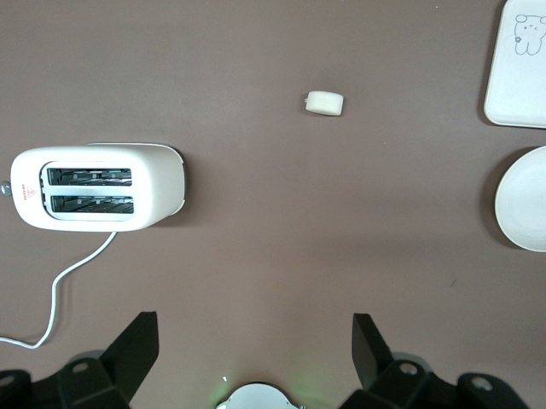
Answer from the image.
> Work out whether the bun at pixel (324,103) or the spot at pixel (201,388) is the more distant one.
The spot at pixel (201,388).
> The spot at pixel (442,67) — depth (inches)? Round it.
Approx. 23 in.
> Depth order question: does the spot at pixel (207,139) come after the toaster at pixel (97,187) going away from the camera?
Yes.
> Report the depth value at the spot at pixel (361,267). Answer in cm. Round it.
Approx. 66 cm.
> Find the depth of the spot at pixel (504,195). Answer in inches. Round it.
Approx. 24 in.
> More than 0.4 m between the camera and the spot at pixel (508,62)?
Yes.
